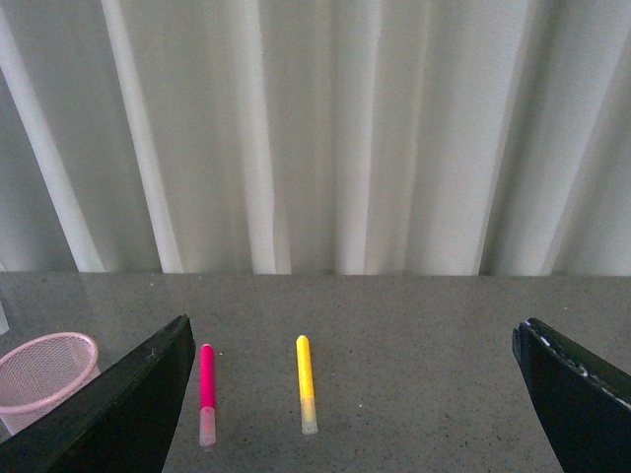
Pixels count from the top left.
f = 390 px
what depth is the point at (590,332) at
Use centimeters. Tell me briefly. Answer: The depth of the point at (590,332) is 53 centimeters.
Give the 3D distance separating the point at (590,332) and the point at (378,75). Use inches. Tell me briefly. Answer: The real-world distance between the point at (590,332) and the point at (378,75) is approximately 18 inches.
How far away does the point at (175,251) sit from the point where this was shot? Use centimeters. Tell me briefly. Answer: From the lens, the point at (175,251) is about 64 centimeters away.
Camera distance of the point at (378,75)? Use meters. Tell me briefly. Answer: The z-distance from the camera to the point at (378,75) is 0.51 meters.
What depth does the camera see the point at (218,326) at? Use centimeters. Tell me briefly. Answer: The depth of the point at (218,326) is 55 centimeters.
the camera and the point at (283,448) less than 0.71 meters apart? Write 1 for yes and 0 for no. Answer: 1
